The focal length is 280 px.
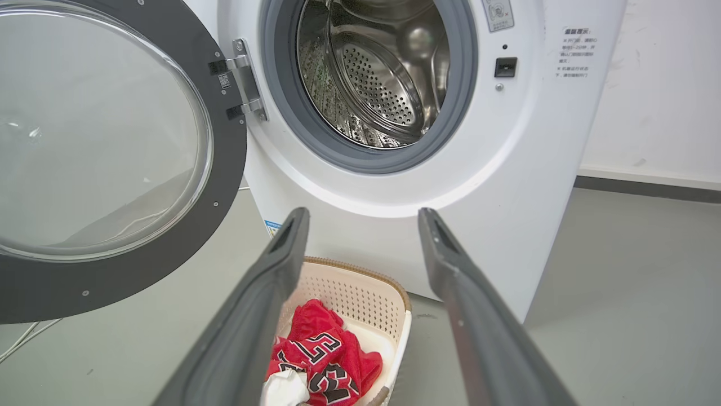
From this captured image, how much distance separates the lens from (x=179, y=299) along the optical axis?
730 mm

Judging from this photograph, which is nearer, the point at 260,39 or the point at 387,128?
the point at 260,39

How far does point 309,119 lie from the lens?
1.744 ft

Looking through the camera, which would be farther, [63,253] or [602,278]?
[602,278]

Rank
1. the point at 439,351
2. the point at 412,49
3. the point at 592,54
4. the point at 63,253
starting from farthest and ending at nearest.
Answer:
the point at 412,49 > the point at 439,351 > the point at 63,253 > the point at 592,54

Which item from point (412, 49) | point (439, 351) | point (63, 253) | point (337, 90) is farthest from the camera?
point (337, 90)

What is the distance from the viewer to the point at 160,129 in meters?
0.420

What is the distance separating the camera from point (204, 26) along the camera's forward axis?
416mm

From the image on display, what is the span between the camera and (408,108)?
782 millimetres

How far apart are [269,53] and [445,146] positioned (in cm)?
32.2

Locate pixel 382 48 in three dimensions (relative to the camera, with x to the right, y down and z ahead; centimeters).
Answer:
(6.2, -39.5, 72.8)

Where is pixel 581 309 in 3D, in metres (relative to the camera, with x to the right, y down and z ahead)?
(0.464, 0.232, 0.562)

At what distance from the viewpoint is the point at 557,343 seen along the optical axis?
0.513 metres

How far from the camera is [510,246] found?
43.3 centimetres

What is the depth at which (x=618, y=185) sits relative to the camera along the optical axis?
830 mm

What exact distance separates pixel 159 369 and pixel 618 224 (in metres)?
1.189

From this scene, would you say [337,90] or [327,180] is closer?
[327,180]

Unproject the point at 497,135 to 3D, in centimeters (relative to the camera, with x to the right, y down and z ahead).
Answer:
(18.3, -8.4, 36.5)

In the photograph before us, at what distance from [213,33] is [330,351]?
56.9 cm

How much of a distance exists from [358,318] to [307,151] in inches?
14.15

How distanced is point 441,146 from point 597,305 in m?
0.505

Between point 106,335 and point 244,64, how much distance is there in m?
0.741

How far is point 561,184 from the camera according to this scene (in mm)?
347
